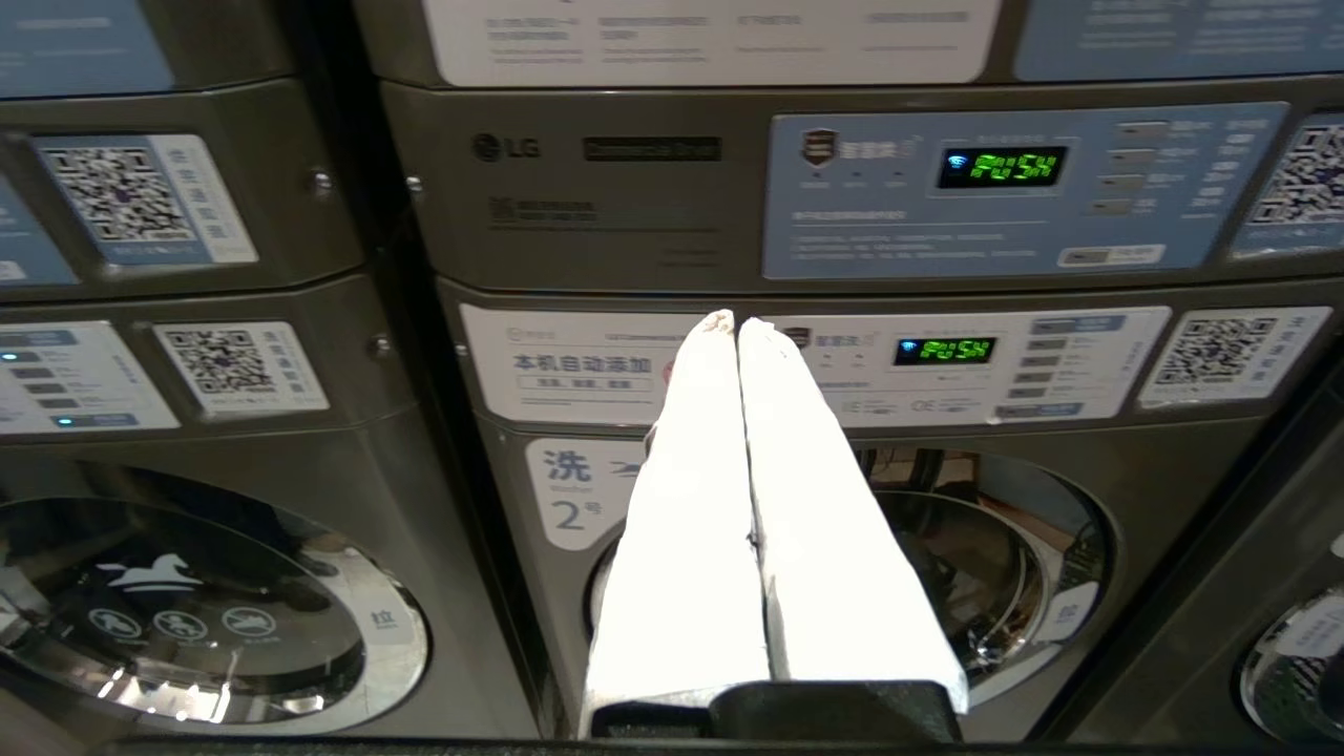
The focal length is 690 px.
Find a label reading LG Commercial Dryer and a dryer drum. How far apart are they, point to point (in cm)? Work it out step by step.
Label reading LG Commercial Dryer: at (510, 43), depth ≈ 35.5 cm
Dryer drum: at (193, 605), depth ≈ 73.6 cm
Gap across the image ≈ 60.0 cm
Depth gap = 73.6 - 35.5 = 38.1 cm
Distance = √(gap across the image² + depth gap²) = √(60.0² + 38.1²) = 71.1 cm
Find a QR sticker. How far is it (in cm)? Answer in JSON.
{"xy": [1304, 195], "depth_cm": 41.3}
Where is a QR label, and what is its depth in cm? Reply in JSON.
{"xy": [239, 360], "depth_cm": 50.7}
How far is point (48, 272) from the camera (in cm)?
44.8
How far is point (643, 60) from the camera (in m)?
0.358
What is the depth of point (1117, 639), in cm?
83.1
